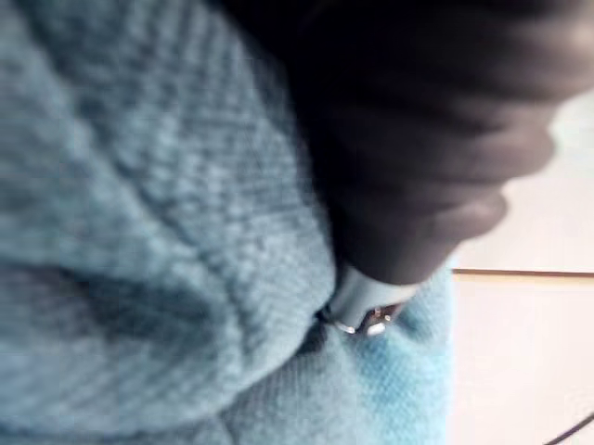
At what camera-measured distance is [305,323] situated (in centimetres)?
6.6

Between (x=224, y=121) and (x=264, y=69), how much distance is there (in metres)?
0.012

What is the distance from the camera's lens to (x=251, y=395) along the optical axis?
62 millimetres

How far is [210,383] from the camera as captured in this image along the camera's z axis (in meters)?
0.049

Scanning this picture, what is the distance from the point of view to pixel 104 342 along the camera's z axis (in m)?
0.042

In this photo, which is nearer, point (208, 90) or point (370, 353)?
point (208, 90)

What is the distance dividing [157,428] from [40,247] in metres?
0.033

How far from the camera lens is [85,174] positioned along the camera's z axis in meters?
0.037

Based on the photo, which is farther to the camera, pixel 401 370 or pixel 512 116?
pixel 401 370

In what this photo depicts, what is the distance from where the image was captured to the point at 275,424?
0.210ft

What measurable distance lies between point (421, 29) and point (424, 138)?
0.62 inches

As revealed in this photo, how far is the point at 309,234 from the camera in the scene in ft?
0.203

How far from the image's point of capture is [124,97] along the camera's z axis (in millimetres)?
38

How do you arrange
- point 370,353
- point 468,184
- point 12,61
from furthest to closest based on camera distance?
point 370,353 > point 468,184 > point 12,61

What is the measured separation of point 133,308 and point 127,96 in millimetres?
31

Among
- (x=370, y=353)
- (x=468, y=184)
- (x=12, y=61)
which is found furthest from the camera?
(x=370, y=353)

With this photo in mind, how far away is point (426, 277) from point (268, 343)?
44 millimetres

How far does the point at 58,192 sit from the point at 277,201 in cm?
3.3

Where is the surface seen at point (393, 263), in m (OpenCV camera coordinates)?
(0.022, 0.008, 0.070)

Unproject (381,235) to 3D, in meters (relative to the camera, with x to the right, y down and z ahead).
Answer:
(0.018, 0.001, 0.065)

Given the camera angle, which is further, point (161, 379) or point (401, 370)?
point (401, 370)

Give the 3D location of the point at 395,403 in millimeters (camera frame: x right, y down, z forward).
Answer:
(29, 54, 88)

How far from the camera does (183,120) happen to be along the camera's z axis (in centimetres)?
4.2
